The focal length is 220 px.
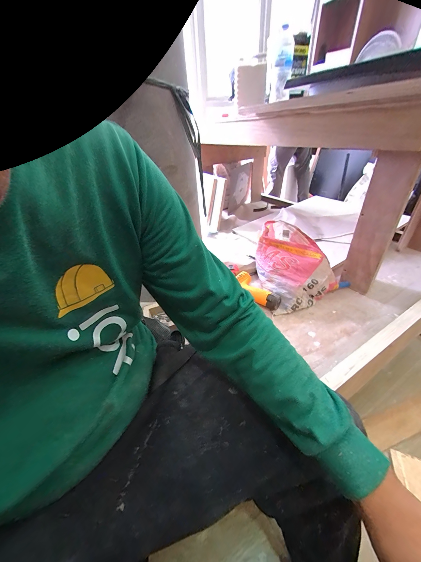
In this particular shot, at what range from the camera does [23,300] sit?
0.620 ft

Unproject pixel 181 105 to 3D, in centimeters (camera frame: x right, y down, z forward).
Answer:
(-7.2, -43.6, 54.1)

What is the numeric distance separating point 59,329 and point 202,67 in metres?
2.596

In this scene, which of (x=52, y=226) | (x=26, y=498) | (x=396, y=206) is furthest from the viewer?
(x=396, y=206)

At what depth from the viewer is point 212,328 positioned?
32.9 centimetres

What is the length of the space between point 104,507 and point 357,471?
0.993 ft

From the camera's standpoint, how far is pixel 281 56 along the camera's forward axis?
840mm

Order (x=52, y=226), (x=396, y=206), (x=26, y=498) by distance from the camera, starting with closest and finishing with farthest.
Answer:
(x=52, y=226) < (x=26, y=498) < (x=396, y=206)

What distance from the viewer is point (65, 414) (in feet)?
0.826

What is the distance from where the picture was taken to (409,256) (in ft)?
3.358

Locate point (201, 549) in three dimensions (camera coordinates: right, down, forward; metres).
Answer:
(-0.024, 0.685, 0.555)

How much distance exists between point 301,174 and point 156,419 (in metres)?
2.327

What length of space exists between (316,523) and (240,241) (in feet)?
3.323

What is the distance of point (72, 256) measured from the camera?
22.0cm

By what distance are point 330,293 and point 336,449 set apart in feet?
2.105

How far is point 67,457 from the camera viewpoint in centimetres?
24.7

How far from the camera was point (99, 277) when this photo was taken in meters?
0.248

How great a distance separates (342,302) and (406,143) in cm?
47.0

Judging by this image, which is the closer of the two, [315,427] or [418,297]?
[315,427]

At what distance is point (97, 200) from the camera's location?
0.216 m

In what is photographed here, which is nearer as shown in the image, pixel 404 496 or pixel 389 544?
pixel 389 544

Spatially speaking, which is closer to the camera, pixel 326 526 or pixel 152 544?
pixel 152 544

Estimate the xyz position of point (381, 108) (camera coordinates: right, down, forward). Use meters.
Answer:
(0.406, -0.407, 0.515)
